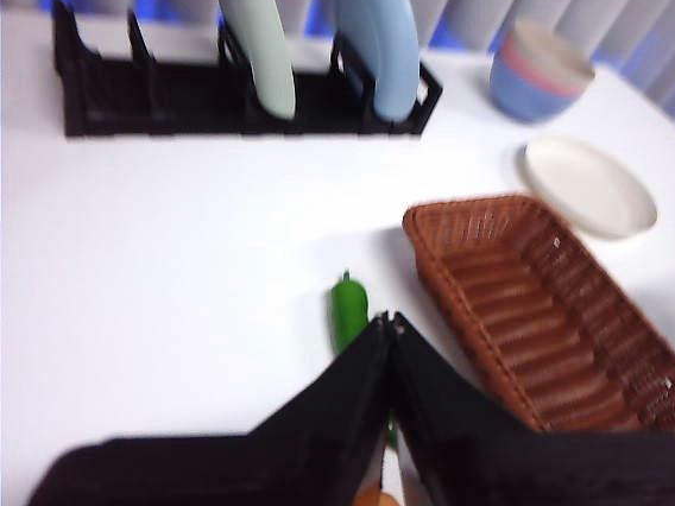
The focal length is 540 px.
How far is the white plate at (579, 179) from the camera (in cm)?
69.5
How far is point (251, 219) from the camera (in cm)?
50.5
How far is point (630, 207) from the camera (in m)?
0.740
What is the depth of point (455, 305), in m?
0.436
